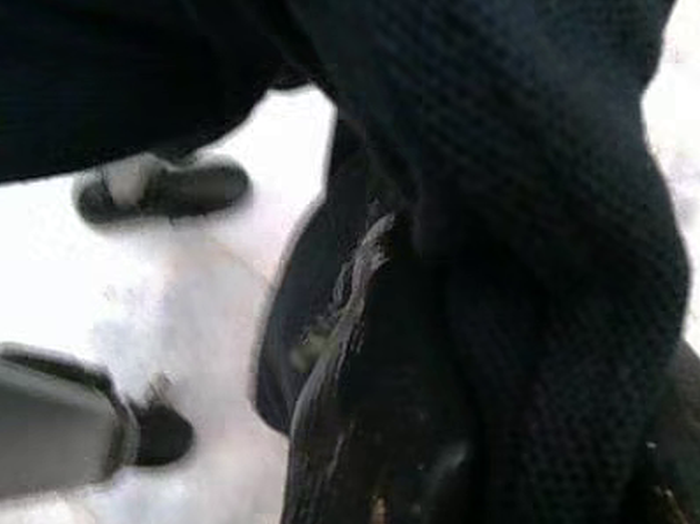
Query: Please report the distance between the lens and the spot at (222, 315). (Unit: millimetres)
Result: 782 millimetres.
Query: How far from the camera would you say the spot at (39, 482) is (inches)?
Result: 14.4 inches.
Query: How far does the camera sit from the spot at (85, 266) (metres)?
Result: 0.781 metres.
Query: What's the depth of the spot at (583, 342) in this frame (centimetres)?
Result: 5.3 centimetres.
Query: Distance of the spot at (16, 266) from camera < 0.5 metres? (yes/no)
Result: No.
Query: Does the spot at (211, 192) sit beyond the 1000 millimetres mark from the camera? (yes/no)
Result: No.
